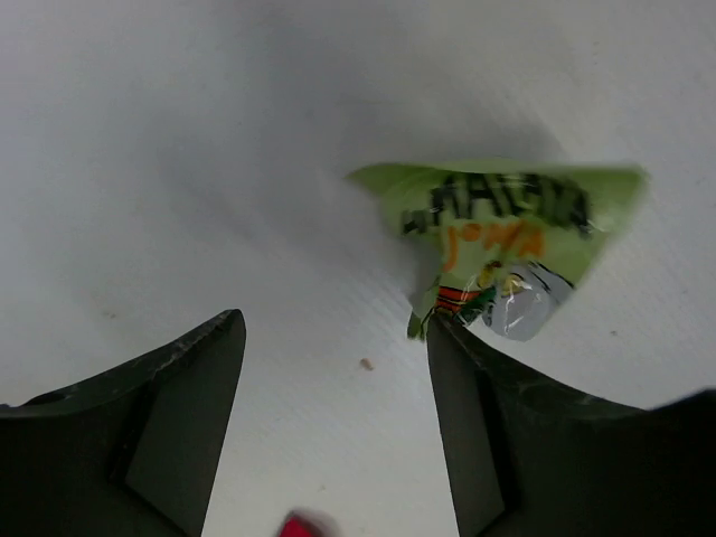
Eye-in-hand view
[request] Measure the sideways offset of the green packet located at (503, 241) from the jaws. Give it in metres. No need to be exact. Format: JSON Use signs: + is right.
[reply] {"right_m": 0.06}
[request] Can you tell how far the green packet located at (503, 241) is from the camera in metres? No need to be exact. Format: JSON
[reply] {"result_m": 0.14}
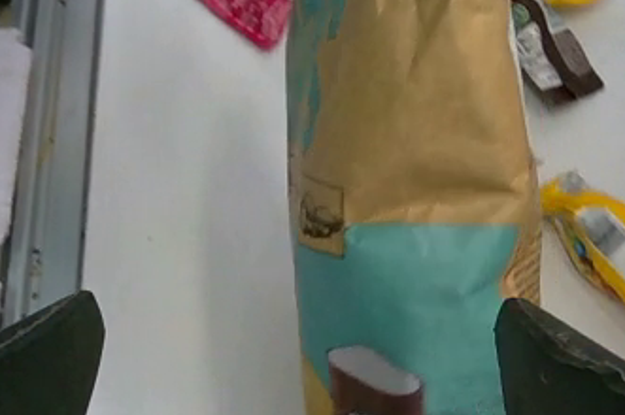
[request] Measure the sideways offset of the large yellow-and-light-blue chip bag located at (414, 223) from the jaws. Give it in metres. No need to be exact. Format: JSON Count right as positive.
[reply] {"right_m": 0.03}
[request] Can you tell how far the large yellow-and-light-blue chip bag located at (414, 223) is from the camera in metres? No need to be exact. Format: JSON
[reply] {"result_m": 0.20}
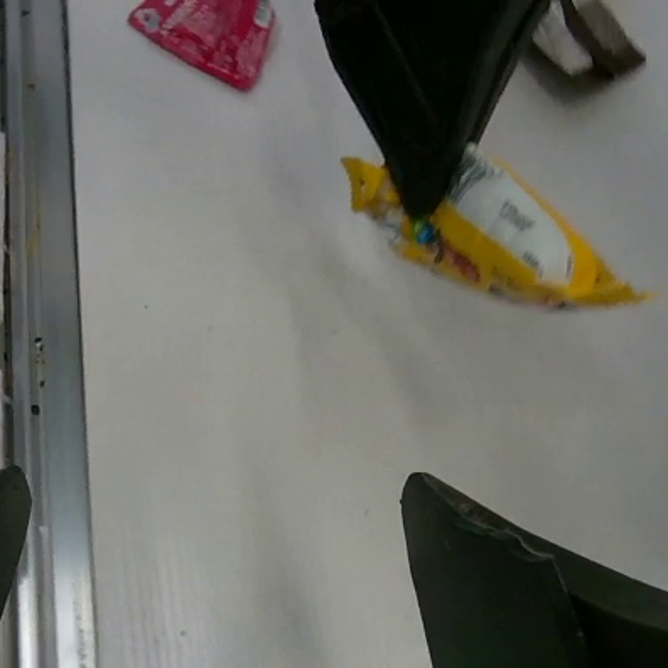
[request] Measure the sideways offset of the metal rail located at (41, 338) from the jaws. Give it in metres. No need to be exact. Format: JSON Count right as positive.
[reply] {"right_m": -0.11}
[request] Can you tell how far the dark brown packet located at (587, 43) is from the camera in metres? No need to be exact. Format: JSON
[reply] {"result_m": 0.37}
